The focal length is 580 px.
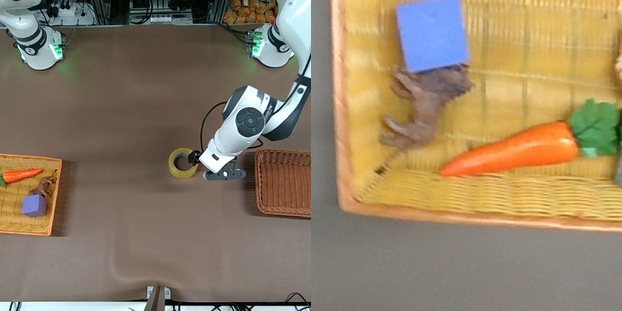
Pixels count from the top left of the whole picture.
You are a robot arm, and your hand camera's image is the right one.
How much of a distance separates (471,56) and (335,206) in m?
0.216

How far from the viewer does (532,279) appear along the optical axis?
62.4cm

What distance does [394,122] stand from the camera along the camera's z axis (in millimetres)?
585

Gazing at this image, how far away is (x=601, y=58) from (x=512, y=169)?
5.75 inches

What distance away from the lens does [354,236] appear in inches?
24.49

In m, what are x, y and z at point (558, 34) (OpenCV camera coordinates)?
(0.094, -0.123, 0.583)

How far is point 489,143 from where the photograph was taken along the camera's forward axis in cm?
60.4

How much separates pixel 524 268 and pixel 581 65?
22.4cm

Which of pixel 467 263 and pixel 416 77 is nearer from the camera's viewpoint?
pixel 416 77

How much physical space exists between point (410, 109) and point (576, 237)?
224 millimetres

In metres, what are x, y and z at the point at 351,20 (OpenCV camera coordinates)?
(-0.109, -0.129, 0.545)

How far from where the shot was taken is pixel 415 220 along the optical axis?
61.9 centimetres

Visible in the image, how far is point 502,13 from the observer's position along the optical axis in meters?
0.580

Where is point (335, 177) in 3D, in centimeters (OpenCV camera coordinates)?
(-14.0, 2.3, 61.3)

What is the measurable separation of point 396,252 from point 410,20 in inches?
9.88

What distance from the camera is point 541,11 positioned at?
0.579 m

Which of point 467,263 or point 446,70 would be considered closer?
point 446,70

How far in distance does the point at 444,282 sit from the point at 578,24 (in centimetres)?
30.7

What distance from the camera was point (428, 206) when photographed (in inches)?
22.19

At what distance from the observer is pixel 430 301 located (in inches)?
24.83
